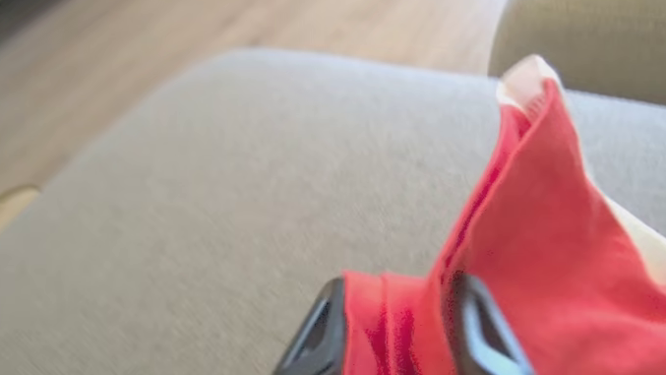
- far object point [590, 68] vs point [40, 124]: point [40, 124]
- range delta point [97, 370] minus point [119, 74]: -1.18 m
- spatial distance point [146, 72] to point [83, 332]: 1.23 m
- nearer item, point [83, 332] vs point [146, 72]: point [83, 332]
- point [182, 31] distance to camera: 1.52 m
